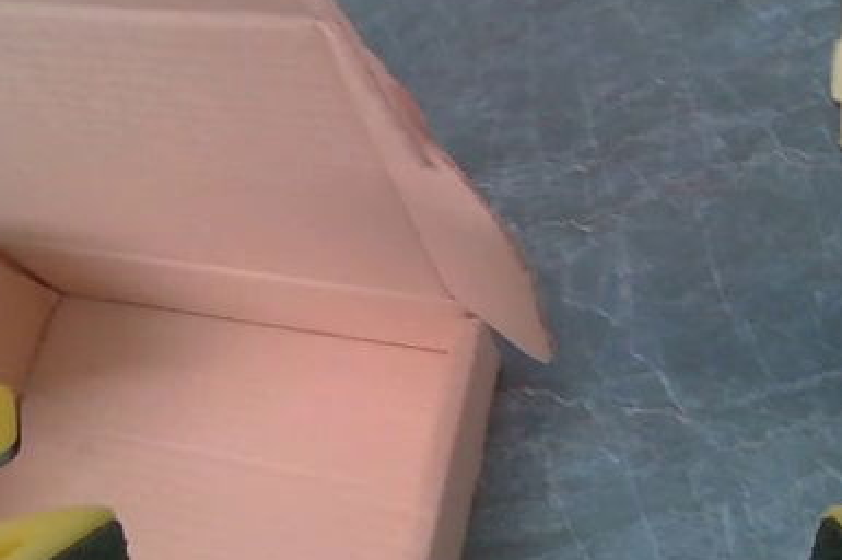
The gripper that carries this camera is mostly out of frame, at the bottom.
> Give me the in-plane correction for aiming the gripper at the paper box at pixel (44, 33). Give it in millimeters. Reply in plain English.
For the TCP to aim directly at the paper box at pixel (44, 33), the required in-plane correction is 67 millimeters left and 41 millimeters up.
> the depth at the paper box at pixel (44, 33)? Give it in millimeters. Reply in plain English.
The range from the camera to the paper box at pixel (44, 33) is 135 millimeters.
